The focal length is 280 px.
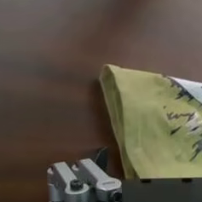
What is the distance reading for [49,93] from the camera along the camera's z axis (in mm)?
233

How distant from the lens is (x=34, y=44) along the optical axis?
9.89 inches

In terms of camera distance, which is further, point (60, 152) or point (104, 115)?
point (104, 115)

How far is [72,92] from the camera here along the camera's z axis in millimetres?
244

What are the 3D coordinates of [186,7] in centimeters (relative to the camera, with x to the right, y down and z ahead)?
(13.8, -15.1, 42.9)

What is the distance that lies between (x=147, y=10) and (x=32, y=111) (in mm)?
226

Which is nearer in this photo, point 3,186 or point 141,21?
point 3,186

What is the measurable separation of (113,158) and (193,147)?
0.094m

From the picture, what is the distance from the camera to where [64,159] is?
212 millimetres

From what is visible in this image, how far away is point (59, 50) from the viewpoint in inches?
10.23

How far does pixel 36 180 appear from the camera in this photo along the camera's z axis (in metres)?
0.196

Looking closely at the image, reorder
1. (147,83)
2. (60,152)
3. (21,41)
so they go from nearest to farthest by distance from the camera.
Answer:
(60,152) < (21,41) < (147,83)

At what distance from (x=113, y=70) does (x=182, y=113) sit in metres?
0.088

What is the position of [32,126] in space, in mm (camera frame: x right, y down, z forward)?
(-48, 18, 213)

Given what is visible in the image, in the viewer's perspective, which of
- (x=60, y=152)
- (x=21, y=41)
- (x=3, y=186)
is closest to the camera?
(x=3, y=186)

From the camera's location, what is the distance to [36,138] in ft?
0.690

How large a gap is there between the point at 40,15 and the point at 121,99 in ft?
0.357

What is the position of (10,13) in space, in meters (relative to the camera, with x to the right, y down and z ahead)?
(-0.077, -0.076, 0.255)

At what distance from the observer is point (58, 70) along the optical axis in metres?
0.249

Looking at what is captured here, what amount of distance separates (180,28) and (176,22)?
1.1cm

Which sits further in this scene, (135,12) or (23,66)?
(135,12)

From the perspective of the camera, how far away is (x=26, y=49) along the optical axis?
24.5cm

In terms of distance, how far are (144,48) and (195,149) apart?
12.9 centimetres
